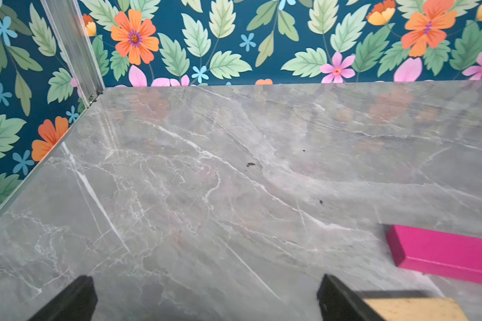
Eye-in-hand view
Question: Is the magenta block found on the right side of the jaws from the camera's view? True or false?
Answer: true

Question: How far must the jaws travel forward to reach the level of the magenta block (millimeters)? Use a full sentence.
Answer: The fingertips would draw even with the magenta block after a forward move of 57 mm.

